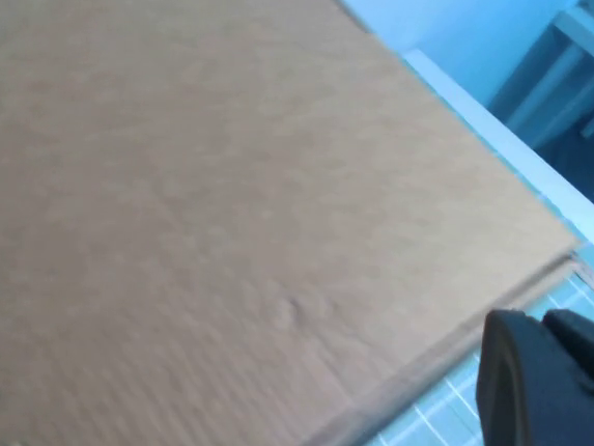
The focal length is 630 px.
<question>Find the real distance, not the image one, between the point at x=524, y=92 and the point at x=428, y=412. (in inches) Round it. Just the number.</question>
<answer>43</answer>
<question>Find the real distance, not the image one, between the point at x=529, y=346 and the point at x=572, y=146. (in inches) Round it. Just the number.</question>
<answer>74</answer>
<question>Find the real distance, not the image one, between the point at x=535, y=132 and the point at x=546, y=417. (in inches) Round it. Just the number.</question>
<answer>62</answer>
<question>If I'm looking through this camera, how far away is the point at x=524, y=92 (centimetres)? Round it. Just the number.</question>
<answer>143</answer>
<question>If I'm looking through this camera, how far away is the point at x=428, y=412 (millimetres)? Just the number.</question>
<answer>522</answer>
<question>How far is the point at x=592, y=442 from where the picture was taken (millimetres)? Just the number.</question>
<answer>73</answer>
